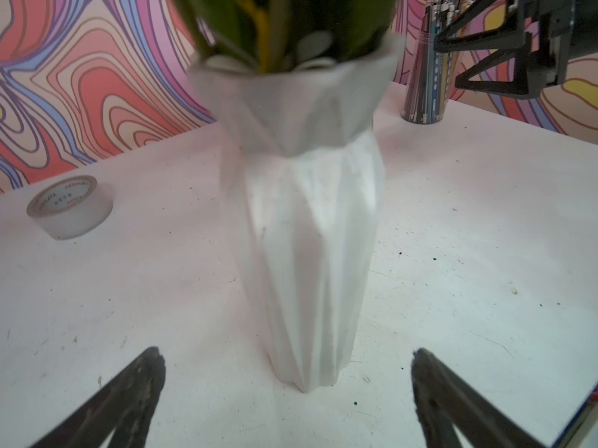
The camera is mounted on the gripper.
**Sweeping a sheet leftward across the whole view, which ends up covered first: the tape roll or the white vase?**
The white vase.

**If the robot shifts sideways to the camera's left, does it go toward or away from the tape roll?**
Toward.

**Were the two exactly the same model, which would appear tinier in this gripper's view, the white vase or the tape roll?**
The tape roll.

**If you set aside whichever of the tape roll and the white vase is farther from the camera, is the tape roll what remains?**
No.

